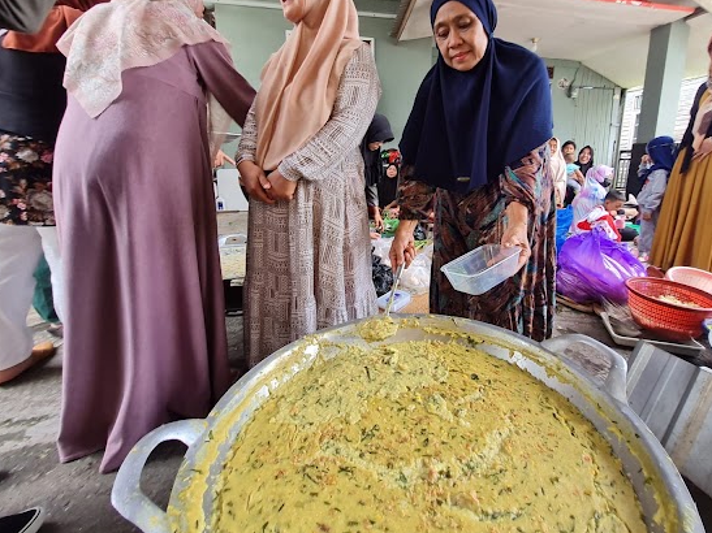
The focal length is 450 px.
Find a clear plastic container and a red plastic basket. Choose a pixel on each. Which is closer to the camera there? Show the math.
Clear plastic container: pixel (482, 268), depth ≈ 128.3 cm
Red plastic basket: pixel (670, 311), depth ≈ 174.9 cm
Comparison: 128.3 < 174.9
Closer: clear plastic container
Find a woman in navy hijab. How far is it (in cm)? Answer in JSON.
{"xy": [482, 164], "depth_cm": 137.8}
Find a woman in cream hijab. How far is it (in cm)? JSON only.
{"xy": [307, 164], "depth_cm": 142.2}
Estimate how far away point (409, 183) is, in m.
1.578
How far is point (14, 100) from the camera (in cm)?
148.5
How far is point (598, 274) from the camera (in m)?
2.610
